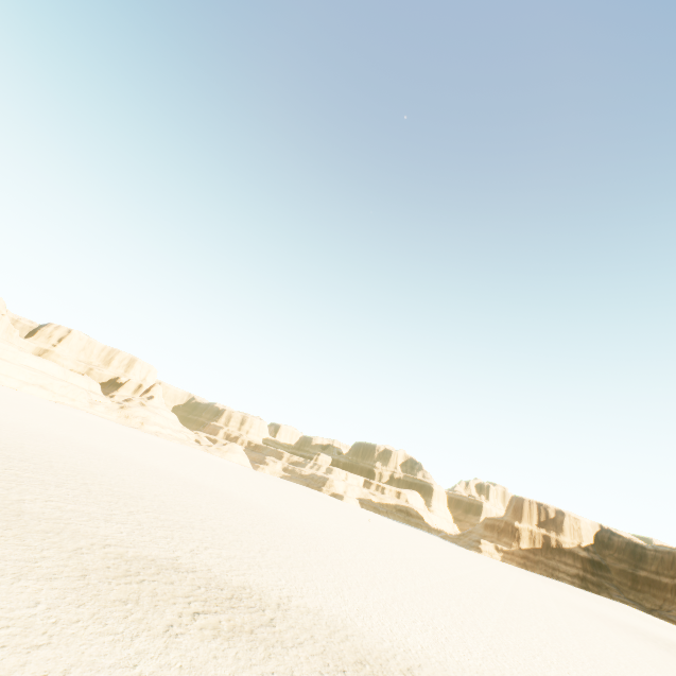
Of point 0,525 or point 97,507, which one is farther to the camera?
point 97,507

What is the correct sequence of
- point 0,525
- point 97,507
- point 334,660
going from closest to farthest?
1. point 334,660
2. point 0,525
3. point 97,507

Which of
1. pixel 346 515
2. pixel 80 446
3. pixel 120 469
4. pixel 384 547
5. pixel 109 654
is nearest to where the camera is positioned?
pixel 109 654

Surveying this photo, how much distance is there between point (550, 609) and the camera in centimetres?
2759

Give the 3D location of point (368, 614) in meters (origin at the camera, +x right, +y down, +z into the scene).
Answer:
(0.99, 8.96, 10.92)

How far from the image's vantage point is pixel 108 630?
563 centimetres

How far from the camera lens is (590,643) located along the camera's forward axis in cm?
1933

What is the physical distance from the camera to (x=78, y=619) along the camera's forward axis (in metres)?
5.64

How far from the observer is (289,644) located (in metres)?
7.27

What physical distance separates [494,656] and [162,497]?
15.9 metres

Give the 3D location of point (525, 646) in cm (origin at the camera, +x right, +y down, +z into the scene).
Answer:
(763, 1261, 1380)

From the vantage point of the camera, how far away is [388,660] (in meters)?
8.19

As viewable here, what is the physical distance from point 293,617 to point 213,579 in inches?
94.1

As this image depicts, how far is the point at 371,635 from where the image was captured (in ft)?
30.8

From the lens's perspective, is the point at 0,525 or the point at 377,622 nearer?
the point at 0,525

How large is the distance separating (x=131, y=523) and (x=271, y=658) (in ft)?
25.2

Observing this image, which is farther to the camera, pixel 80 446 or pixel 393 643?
pixel 80 446

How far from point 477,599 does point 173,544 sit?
1918cm

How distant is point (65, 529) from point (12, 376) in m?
85.6

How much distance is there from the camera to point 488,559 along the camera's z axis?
6558 cm

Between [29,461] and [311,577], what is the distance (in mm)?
13588

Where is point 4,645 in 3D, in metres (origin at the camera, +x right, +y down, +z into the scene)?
(-4.50, 4.17, 4.57)

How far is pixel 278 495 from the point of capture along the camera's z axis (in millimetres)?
45122
